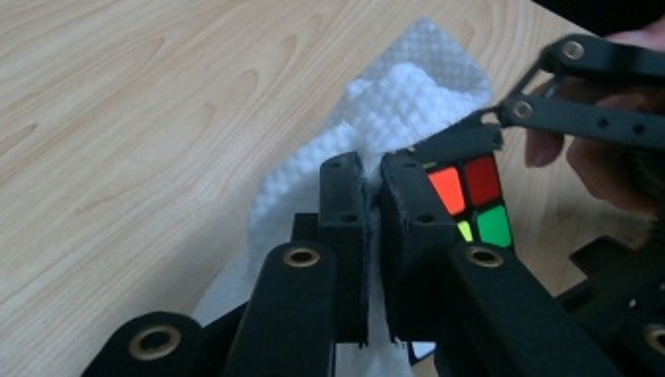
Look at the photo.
1. How far is the white tissue located at [383, 125] from where the picture was taken?
0.117 m or so.
2. What's the as-the-crow-flies distance from the white tissue located at [383, 125] to the spot at pixel [73, 93]?
Somewhere around 0.212 m.
3. distance from camera to the spot at pixel [281, 180]?
0.116 m or so.
